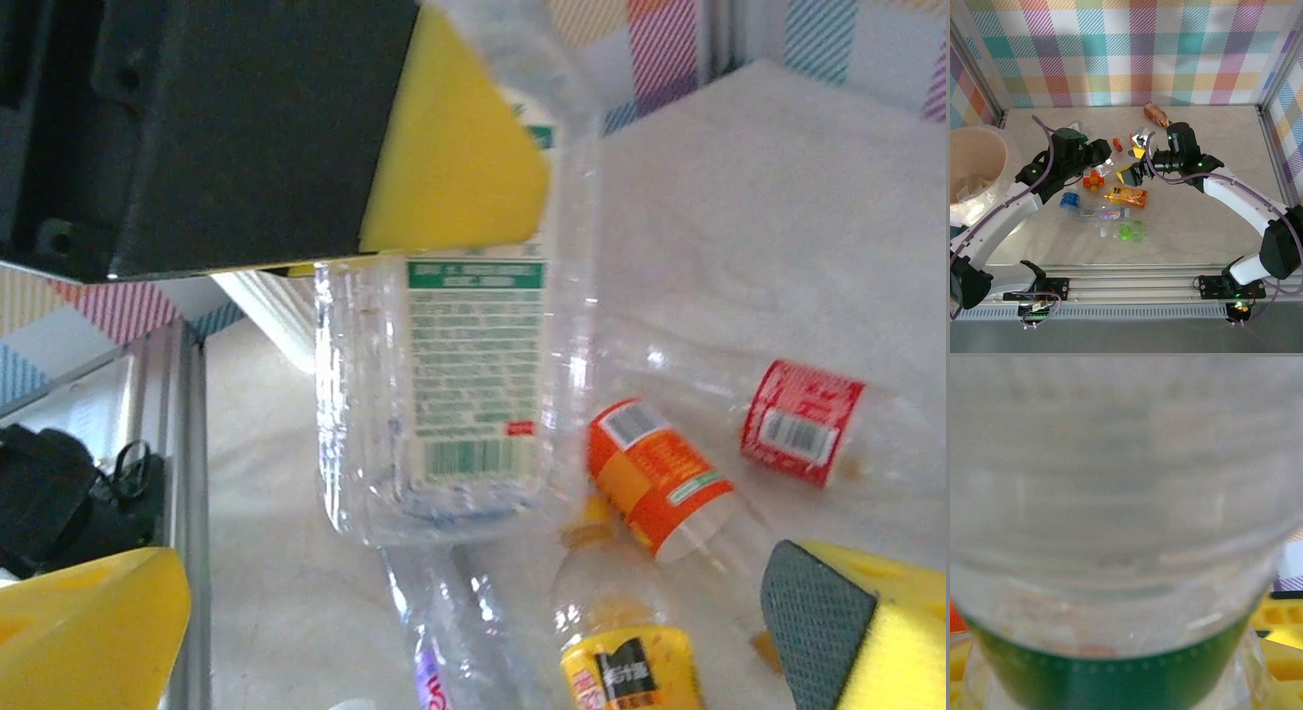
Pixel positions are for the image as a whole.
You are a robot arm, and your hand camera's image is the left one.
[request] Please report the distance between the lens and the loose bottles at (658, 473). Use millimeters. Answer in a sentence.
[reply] The estimated depth of the loose bottles at (658, 473) from the camera is 305 millimetres.
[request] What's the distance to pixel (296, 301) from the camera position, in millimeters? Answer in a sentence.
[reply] Pixel (296, 301) lies at roughly 445 millimetres from the camera.
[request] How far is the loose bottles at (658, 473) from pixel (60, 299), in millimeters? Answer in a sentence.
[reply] The distance from the loose bottles at (658, 473) to pixel (60, 299) is 646 millimetres.
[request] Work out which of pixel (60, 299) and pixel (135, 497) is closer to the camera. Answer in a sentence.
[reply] Of pixel (60, 299) and pixel (135, 497), the one in front from the camera's view is pixel (135, 497).
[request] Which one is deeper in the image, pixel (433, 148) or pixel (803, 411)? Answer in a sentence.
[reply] Of pixel (803, 411) and pixel (433, 148), the more remote from the camera is pixel (803, 411).
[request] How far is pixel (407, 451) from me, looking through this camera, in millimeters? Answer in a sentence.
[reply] The picture puts pixel (407, 451) at a depth of 118 millimetres.
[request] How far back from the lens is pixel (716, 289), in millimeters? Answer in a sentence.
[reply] Relative to the camera, pixel (716, 289) sits at a depth of 454 millimetres.
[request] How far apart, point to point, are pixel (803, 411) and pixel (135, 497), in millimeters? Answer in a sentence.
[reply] From pixel (803, 411) to pixel (135, 497) it is 491 millimetres.
